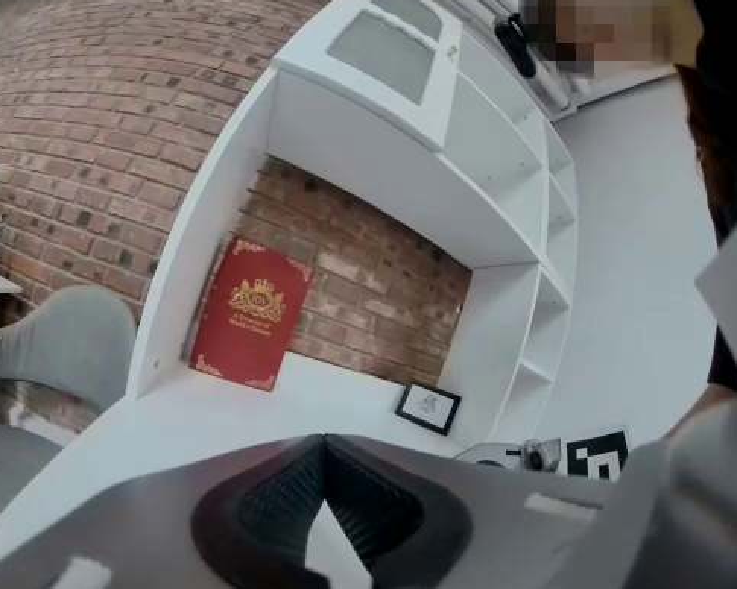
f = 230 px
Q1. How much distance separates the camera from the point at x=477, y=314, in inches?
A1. about 26.3 inches

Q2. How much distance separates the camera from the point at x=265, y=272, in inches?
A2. about 16.1 inches

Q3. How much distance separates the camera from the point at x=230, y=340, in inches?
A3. about 14.7 inches

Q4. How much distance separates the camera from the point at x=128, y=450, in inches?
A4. about 4.2 inches

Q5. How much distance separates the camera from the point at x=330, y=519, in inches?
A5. about 6.1 inches

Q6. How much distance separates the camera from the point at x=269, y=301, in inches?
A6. about 16.2 inches

